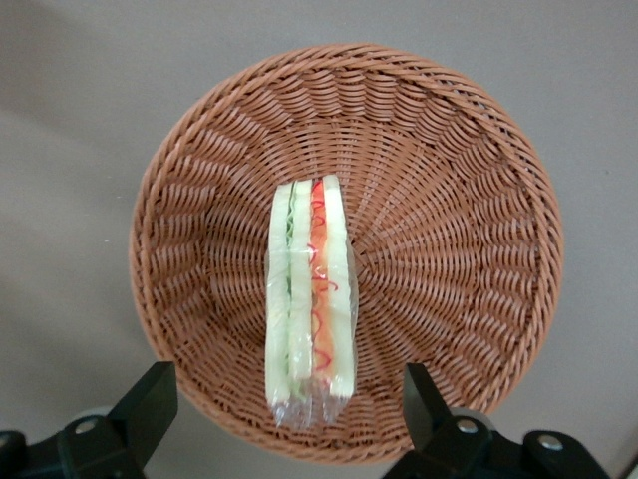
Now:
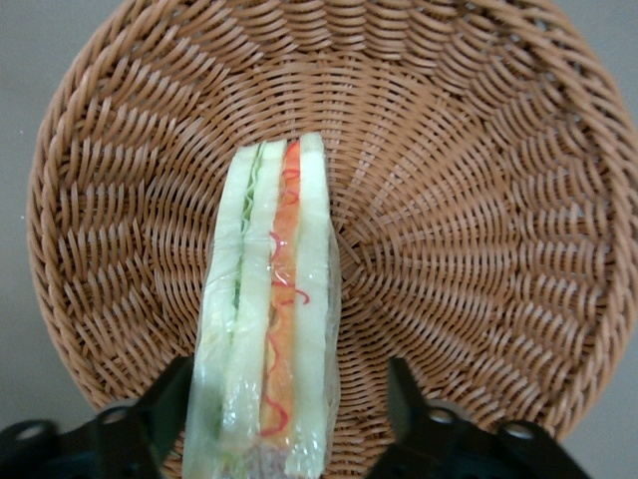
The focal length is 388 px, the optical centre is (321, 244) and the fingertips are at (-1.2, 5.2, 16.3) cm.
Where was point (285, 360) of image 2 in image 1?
[326, 325]
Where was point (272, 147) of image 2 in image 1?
[302, 185]
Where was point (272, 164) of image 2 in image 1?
[304, 197]
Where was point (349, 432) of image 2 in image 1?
[362, 397]
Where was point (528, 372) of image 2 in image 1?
[491, 341]
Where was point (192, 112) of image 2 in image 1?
[241, 160]
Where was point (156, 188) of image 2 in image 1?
[213, 215]
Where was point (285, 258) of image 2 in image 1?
[320, 261]
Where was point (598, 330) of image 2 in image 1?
[534, 305]
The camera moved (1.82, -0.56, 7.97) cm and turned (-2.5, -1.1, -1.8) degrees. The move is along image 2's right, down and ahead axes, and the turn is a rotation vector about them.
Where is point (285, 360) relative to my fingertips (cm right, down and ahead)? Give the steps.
Match in image 1: (326, 325)
Lens distortion: small
Corrected for the turn = (326, 325) rotated by (2.5, 1.1, 1.8) degrees = (331, 308)
Disparity in y = 308 - 360 = -52 px
Pixels from centre = 308 - 244 = 64 px
Depth = (focal length * move down - pixels from centre * move ahead) / disparity = (388 * (-0.56) - 64 * 7.97) / (-52) = (-217.28 - 510.08) / (-52) = -727.36 / (-52) = 14.0 cm
Right of the camera = (x - centre x) * depth / focal length = (285 - 321) * 14.0 / 388 = -1.3 cm
Down from the camera = (y - centre y) * depth / focal length = (360 - 244) * 14.0 / 388 = 4.2 cm
From the fingertips = (right, down, depth) - fingertips = (-1.3, 4.2, 14.0) - (-1.2, 5.2, 16.3) = (-0.1, -1.0, -2.3) cm
Between the fingers? maybe
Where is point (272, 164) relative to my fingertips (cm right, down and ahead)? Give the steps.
Match in image 1: (304, 197)
Lens distortion: small
Corrected for the turn = (304, 197) rotated by (2.5, 1.1, 1.8) degrees = (313, 179)
Disparity in x = 313 - 272 = 41 px
Pixels from centre = 313 - 321 = -8 px
Depth = (focal length * move right - pixels from centre * move ahead) / disparity = (388 * 1.82 - (-8) * 7.97) / 41 = (706.16 - (-63.76)) / 41 = 769.92 / 41 = 18.8 cm
Right of the camera = (x - centre x) * depth / focal length = (272 - 321) * 18.8 / 388 = -2.4 cm
Down from the camera = (y - centre y) * depth / focal length = (164 - 244) * 18.8 / 388 = -3.9 cm
From the fingertips = (right, down, depth) - fingertips = (-2.4, -3.9, 18.8) - (-1.2, 5.2, 16.3) = (-1.2, -9.1, 2.5) cm
Between the fingers? no
